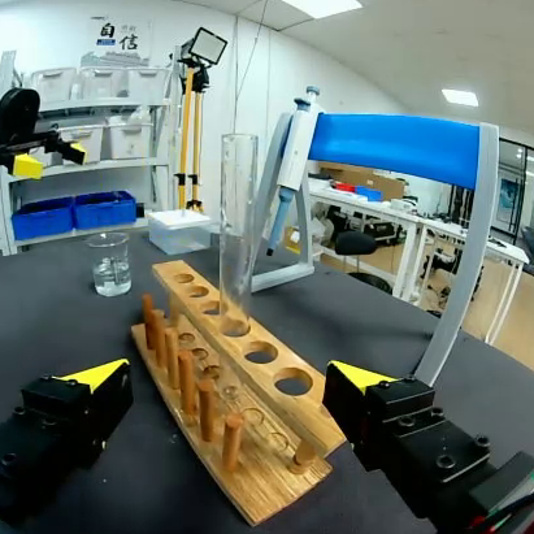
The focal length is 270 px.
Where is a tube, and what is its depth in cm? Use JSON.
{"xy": [238, 146], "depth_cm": 13.1}
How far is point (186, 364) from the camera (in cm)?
17.3
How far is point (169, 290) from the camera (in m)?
0.24
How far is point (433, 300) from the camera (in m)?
1.97
